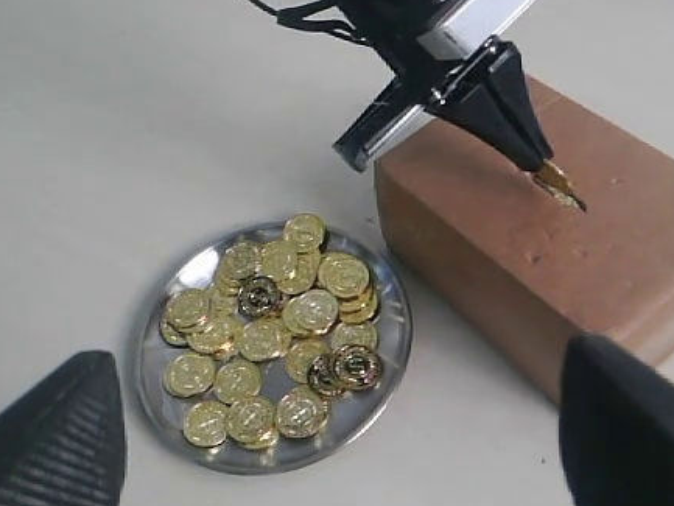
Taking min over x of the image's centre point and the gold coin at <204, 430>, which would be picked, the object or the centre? The object.
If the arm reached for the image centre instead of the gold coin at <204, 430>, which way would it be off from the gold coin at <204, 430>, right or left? Right.
